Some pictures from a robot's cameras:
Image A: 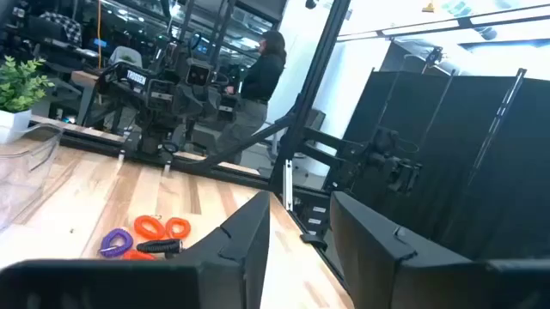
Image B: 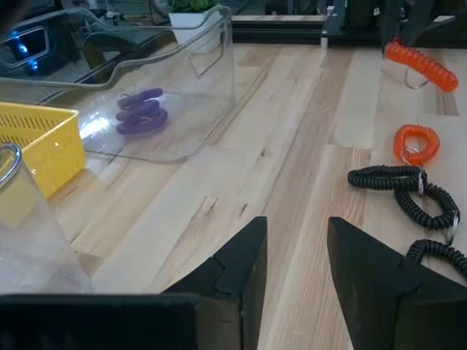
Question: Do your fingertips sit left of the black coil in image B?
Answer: Yes

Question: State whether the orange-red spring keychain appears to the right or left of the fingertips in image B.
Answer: right

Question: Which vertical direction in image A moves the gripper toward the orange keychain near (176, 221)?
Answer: down

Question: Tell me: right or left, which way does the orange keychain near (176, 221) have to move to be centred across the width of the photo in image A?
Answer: right

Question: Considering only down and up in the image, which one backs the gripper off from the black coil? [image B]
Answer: up

